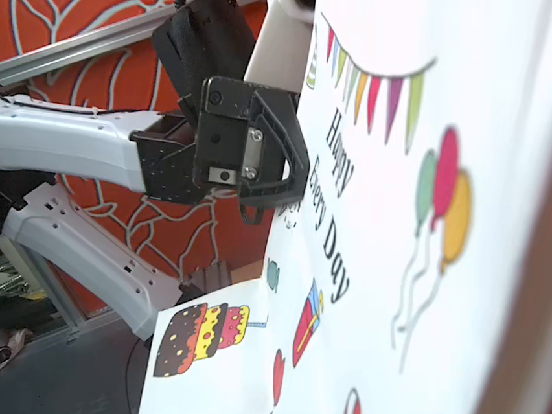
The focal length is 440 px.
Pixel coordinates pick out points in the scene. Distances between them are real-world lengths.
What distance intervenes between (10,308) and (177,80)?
0.709 meters

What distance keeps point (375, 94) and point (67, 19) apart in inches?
27.40

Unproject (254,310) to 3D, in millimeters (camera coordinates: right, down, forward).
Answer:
(-12, 62, 278)

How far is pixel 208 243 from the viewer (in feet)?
2.858

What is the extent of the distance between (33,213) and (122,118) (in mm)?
160

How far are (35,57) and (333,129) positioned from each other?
65.5cm

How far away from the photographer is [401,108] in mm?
90

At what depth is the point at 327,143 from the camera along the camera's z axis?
17.4 cm

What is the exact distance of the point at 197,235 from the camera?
2.821ft

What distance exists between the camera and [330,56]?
0.597ft

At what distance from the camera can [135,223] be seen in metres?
0.830

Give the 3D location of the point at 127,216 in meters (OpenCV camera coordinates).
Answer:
(-0.266, 0.019, 0.824)

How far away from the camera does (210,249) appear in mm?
876

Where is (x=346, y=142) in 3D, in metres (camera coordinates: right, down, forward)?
(0.024, -0.020, 0.143)

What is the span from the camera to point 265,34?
27.5 centimetres

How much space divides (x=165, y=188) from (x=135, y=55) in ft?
1.282

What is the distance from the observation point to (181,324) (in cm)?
30.9
